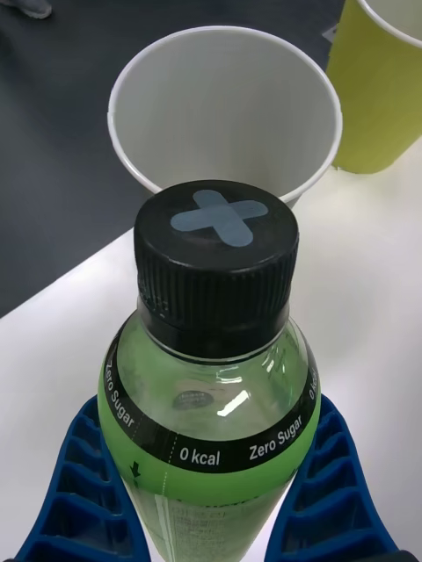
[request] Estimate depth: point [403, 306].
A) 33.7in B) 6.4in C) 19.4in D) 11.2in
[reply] C)
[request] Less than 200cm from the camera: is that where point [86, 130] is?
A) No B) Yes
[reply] B)
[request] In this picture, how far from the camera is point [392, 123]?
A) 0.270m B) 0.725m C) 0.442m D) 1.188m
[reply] C)
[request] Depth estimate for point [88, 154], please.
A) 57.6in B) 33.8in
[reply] A)
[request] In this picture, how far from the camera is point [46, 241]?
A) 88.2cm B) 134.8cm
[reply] B)
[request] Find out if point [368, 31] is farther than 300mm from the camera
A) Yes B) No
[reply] A)
